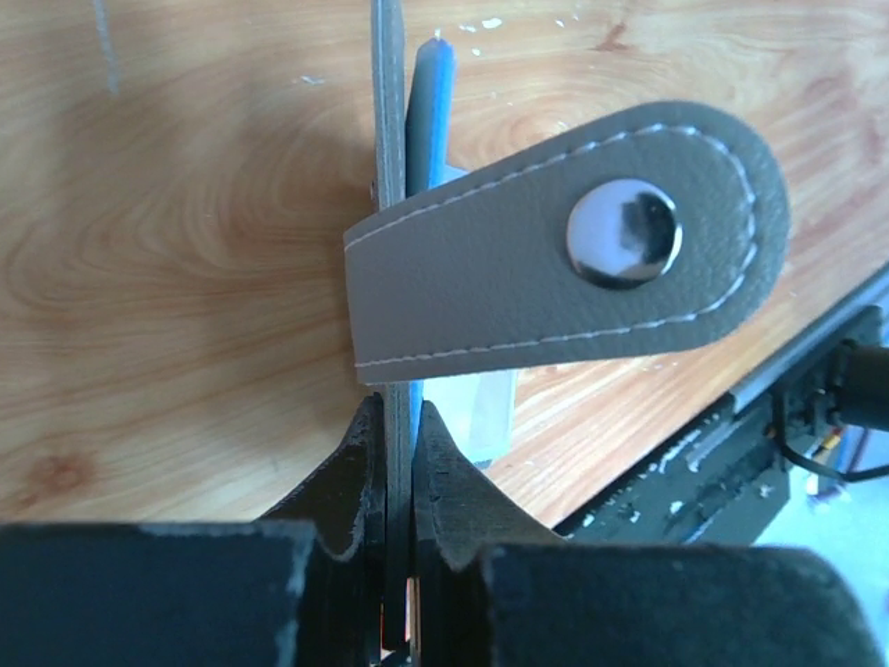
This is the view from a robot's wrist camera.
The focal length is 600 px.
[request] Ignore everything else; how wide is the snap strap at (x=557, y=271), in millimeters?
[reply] 23 millimeters
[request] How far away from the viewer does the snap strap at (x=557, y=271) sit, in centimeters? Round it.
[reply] 6 centimeters
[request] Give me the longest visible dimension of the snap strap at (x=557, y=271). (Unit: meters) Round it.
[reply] 0.05 meters
